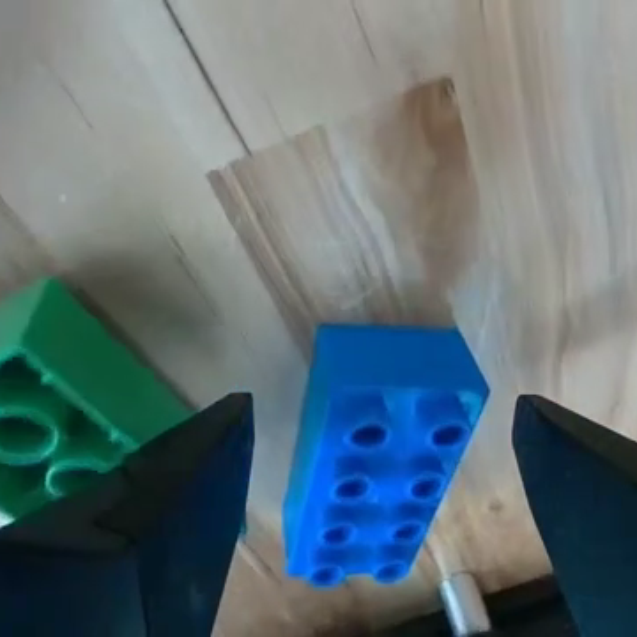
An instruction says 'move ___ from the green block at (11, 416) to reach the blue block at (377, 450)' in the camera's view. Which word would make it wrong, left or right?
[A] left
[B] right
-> [A]
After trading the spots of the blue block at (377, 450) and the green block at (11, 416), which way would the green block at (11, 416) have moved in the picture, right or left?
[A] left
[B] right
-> [B]
